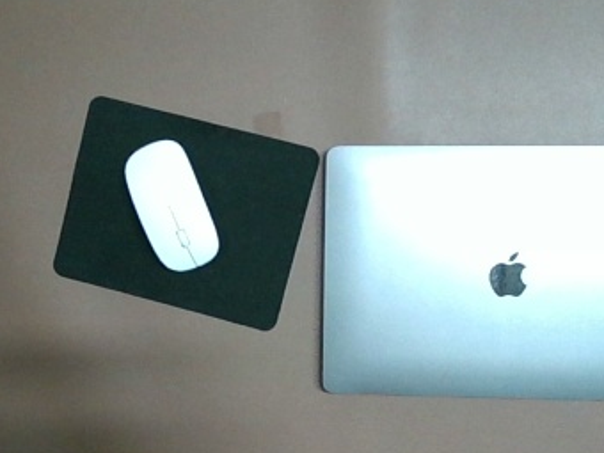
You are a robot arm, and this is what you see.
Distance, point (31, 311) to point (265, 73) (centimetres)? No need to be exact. 30 cm
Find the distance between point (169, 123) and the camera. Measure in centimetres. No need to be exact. 61 cm
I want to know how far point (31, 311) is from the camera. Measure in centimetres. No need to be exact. 61 cm
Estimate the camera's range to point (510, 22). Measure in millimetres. 600 mm
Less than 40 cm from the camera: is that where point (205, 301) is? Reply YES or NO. NO
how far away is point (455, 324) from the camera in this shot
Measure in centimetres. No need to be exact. 59 cm
